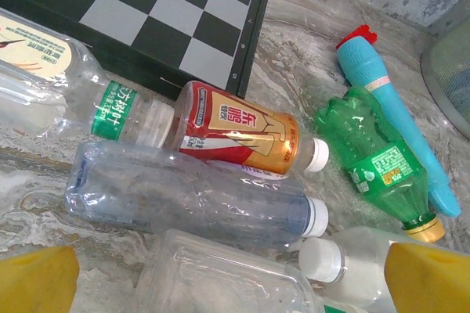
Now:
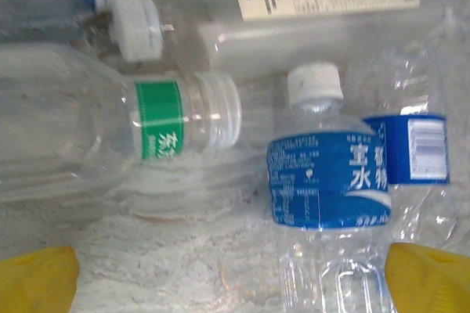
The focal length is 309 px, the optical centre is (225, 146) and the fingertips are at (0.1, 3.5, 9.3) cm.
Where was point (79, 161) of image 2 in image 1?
out of view
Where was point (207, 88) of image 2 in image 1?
out of view
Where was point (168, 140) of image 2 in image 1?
out of view
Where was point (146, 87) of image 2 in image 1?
[331, 309]
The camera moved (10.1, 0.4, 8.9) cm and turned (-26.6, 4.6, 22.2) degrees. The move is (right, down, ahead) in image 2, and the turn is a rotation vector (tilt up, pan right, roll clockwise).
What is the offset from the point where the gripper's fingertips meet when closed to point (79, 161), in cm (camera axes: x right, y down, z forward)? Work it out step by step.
Same point in image 1: out of view, so can't triangulate
Depth by eye ≈ 11.4 cm
Right of the camera = (x − centre x) × depth ÷ focal length = (79 − 225) × 11.4 ÷ 309 = -5.4 cm
Down from the camera = (y − centre y) × depth ÷ focal length = (161 − 146) × 11.4 ÷ 309 = 0.6 cm
From the fingertips = (right, down, depth) − fingertips = (-5.4, 0.6, 11.4) − (0.1, 3.5, 9.3) = (-5.5, -2.9, 2.1) cm
If I closed now, would that point be between the fingertips? no
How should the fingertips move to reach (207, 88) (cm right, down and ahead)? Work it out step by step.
Same point in image 1: out of view, so can't triangulate
Depth by eye ≈ 14.3 cm
Right of the camera = (x − centre x) × depth ÷ focal length = (207 − 225) × 14.3 ÷ 309 = -0.8 cm
Down from the camera = (y − centre y) × depth ÷ focal length = (88 − 146) × 14.3 ÷ 309 = -2.7 cm
From the fingertips = (right, down, depth) − fingertips = (-0.8, -2.7, 14.3) − (0.1, 3.5, 9.3) = (-0.9, -6.2, 5.0) cm
If I closed now, would that point be between the fingertips? no
